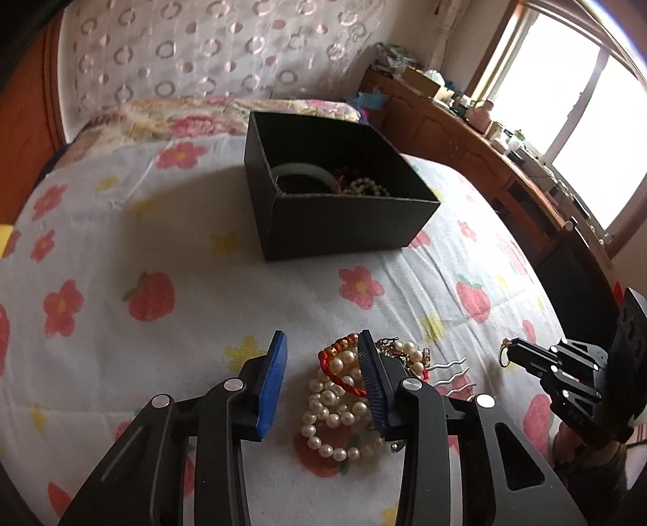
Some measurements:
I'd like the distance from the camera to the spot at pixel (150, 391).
3.9 in.

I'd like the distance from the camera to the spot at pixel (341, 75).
60.3 in.

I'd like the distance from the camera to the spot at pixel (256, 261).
6.5 in.

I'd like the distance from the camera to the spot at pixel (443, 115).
46.0 in.

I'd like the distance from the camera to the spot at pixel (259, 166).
5.8 in.

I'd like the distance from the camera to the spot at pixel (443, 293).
7.8 in.

